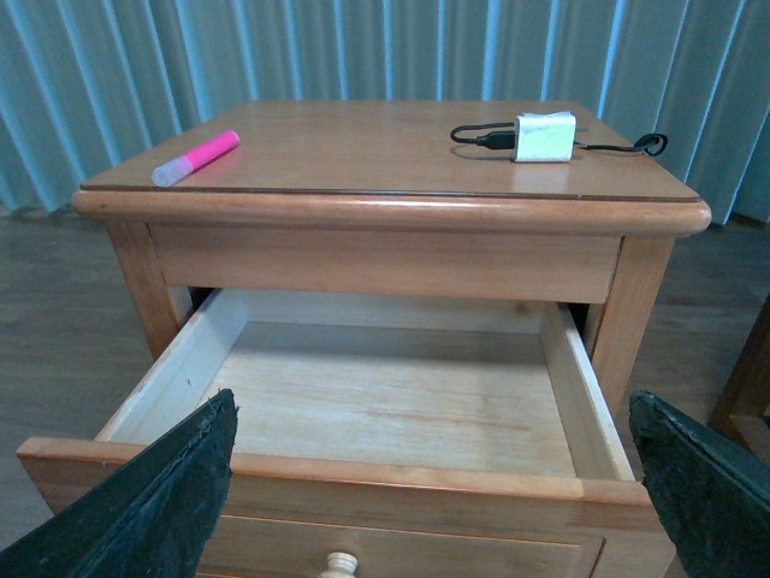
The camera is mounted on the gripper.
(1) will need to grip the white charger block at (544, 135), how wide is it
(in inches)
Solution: 1.8 inches
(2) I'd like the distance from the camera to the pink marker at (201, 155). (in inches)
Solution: 15.9 inches
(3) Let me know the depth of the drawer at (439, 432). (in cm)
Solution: 41.3 centimeters
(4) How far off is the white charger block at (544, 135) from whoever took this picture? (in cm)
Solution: 39.2 centimeters
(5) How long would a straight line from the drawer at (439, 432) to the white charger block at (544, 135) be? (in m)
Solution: 0.265 meters
